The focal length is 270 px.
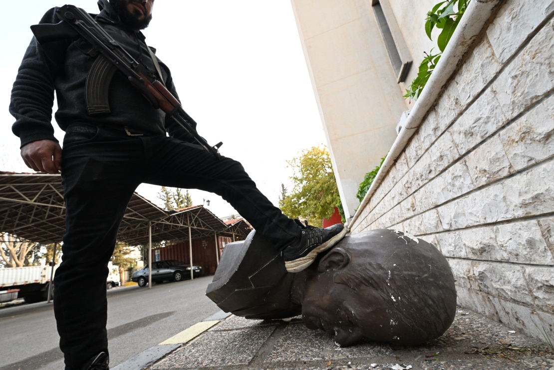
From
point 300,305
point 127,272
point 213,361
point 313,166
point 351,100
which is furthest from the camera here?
point 127,272

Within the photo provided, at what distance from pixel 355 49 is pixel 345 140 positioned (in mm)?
2629

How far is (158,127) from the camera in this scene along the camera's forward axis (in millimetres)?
1486

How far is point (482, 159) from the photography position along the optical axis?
1.18 metres

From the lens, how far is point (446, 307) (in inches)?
43.8

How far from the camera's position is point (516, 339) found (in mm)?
1109

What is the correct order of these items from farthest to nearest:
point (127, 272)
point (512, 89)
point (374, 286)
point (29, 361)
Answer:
point (127, 272), point (29, 361), point (374, 286), point (512, 89)

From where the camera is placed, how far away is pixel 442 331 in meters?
1.11

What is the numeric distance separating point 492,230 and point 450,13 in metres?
1.45

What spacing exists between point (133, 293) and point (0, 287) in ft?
30.9

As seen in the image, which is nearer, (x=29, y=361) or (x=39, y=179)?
(x=29, y=361)

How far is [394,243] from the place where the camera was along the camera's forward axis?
123 cm

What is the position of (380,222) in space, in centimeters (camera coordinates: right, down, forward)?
(143, 52, 380)

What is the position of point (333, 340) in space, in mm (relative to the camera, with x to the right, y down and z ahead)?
(288, 791, 1391)

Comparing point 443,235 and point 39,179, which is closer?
point 443,235

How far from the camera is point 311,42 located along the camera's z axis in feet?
26.5

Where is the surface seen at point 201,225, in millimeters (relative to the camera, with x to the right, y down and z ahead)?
(-4999, 2674, 18188)

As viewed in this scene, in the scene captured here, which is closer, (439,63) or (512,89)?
(512,89)

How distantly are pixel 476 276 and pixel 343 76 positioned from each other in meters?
7.12

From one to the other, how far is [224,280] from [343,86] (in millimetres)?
7207

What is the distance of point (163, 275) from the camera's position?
16266 millimetres

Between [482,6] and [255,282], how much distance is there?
59.8 inches

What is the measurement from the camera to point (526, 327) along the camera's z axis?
3.69 ft
